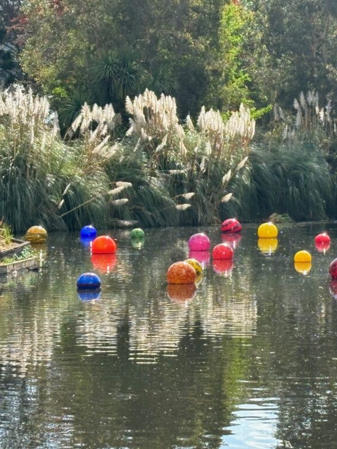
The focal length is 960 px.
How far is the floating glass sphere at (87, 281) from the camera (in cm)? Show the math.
Opposite edges: (76, 282), (101, 282)
Real size ≈ 36.8 cm
Size in the image = 101 - 76 = 25 px
Depth = focal length · real size / size in the image = 960 · 36.8 / 25 = 1413.1 cm
